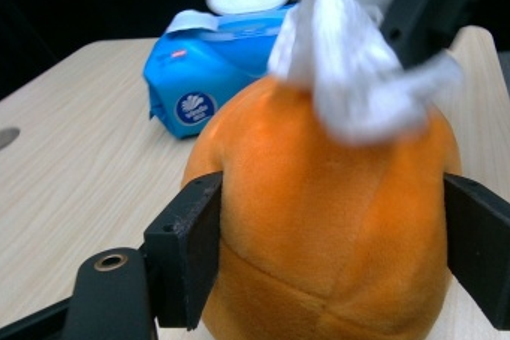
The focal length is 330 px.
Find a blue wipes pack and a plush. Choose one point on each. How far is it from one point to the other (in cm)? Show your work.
Blue wipes pack: at (208, 57), depth ≈ 26.6 cm
Plush: at (334, 279), depth ≈ 7.3 cm
Difference across the image ≈ 14.4 cm
Depth difference = 26.6 - 7.3 = 19.3 cm
Straight-line distance = √(difference across the image² + depth difference²) = √(14.4² + 19.3²) = 24.1 cm
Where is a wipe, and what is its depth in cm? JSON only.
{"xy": [334, 57], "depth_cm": 5.9}
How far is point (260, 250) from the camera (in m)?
0.076
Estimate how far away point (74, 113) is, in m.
0.375
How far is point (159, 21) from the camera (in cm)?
117.5
